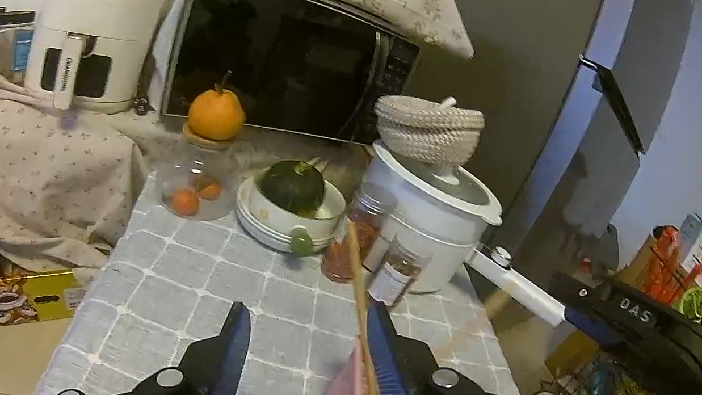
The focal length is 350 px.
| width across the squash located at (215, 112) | 7.7 centimeters |
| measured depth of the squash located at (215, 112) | 45.0 centimeters |
